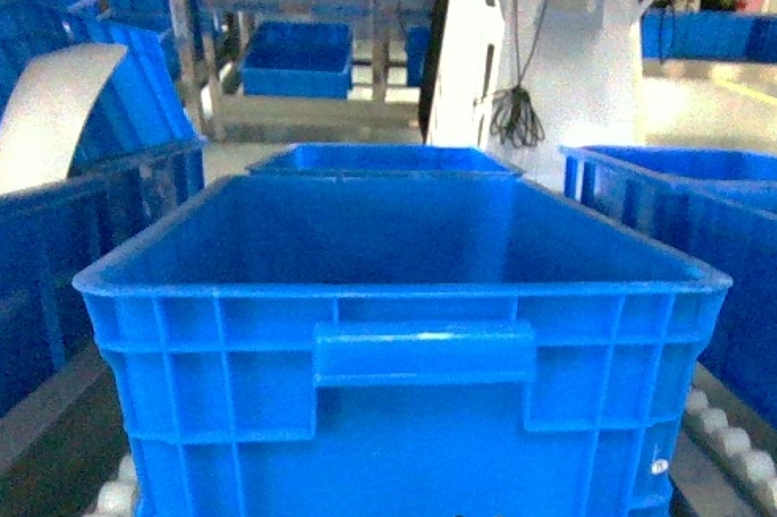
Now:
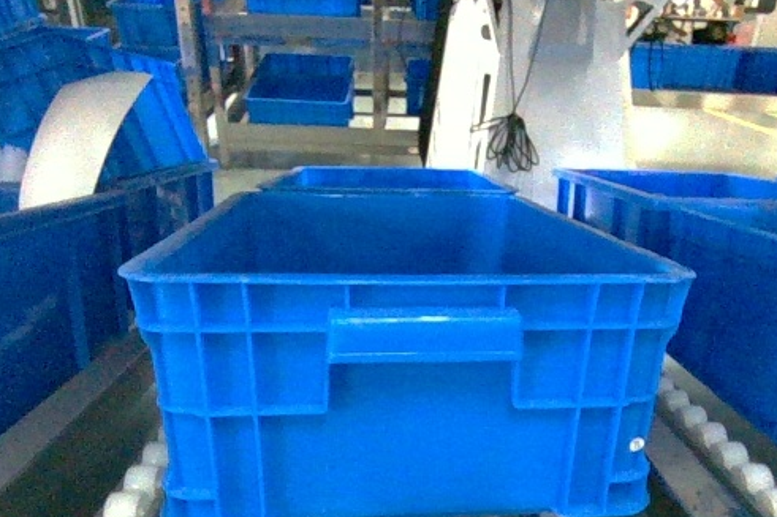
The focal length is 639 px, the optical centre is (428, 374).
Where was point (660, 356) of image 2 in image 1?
[689, 370]
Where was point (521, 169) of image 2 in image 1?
[526, 146]
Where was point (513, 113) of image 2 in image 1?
[518, 85]
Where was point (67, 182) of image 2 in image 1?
[37, 166]
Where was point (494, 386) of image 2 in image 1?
[503, 408]
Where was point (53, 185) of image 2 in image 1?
[22, 170]
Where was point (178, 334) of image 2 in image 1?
[142, 354]
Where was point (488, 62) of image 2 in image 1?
[492, 31]
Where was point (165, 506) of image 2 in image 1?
out of view
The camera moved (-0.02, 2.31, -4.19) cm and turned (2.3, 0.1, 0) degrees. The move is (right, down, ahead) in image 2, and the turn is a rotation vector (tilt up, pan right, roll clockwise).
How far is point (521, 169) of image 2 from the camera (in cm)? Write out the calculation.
Match in image 1: (526, 146)
Lens distortion: small
Corrected for the turn = (526, 146) rotated by (-2.3, -0.1, 0) degrees = (524, 175)
Disparity in y = 175 − 169 = 6 px, too small to triangulate
Estimated depth ≈ 148.4 cm
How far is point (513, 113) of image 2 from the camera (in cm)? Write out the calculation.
Match in image 1: (518, 85)
Lens distortion: small
Corrected for the turn = (518, 85) rotated by (-2.3, -0.1, 0) degrees = (515, 115)
Disparity in x = 515 − 513 = 2 px, too small to triangulate
Estimated depth ≈ 144.1 cm
